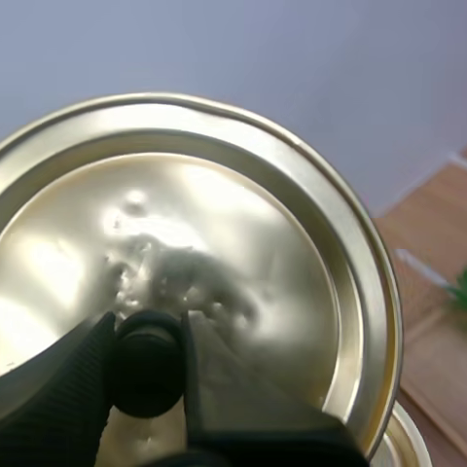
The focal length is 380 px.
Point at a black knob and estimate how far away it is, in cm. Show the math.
Location: (150, 376)
Opposite edges: (146, 311), (146, 417)
Apparent span = 417 − 311 = 106 px
Actual span ≈ 3.2 cm
Depth = focal length × actual span ÷ apparent span = 380 × 3.2 ÷ 106 = 11.5 cm
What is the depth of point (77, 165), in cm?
15.0
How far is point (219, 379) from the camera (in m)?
0.074
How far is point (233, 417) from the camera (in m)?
0.057
